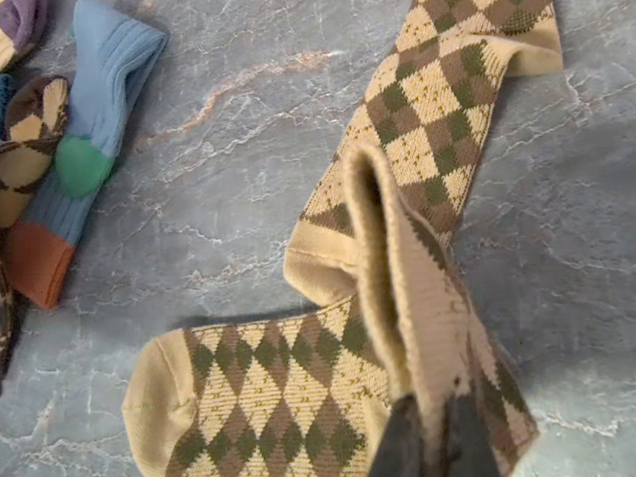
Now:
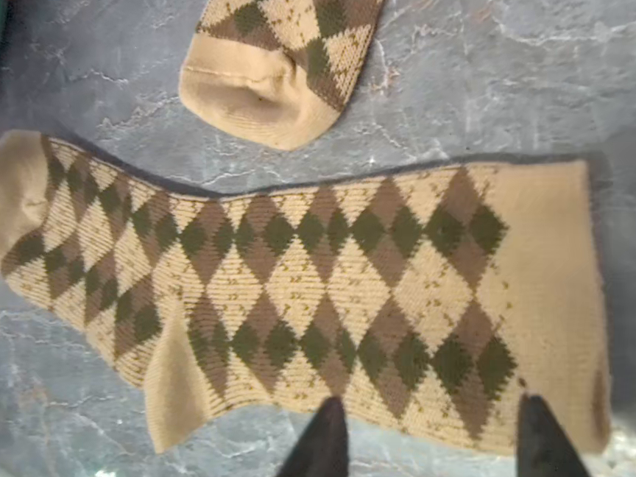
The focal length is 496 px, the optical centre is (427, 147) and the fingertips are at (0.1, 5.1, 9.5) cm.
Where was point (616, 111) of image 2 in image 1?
out of view
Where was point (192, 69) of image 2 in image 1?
[294, 250]
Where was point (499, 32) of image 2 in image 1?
[548, 253]
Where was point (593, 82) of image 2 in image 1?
[620, 304]
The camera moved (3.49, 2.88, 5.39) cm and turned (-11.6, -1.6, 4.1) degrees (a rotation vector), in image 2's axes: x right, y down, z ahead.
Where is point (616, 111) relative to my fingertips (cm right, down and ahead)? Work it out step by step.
Match in image 1: out of view, so can't triangulate
Depth by eye ~ 14.0 cm
Right of the camera = (x - centre x) * depth / focal length = (616 - 427) * 14.0 / 496 = 5.3 cm
Down from the camera = (y - centre y) * depth / focal length = (111 - 147) * 14.0 / 496 = -1.0 cm
Offset = (right, down, depth) - fingertips = (5.3, -1.0, 14.0) - (0.1, 5.1, 9.5) = (5.2, -6.1, 4.5) cm
If I closed now, would that point be between the fingertips? no
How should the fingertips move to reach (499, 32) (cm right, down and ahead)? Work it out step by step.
Match in image 1: (548, 253)
Lens distortion: small, but non-square pixels can throw off triangulation
Depth by eye ~ 15.6 cm
Right of the camera ~ 2.3 cm
Down from the camera ~ -3.4 cm
Offset = (right, down, depth) - fingertips = (2.3, -3.4, 15.6) - (0.1, 5.1, 9.5) = (2.2, -8.5, 6.1) cm
If I closed now, would that point be between the fingertips? no
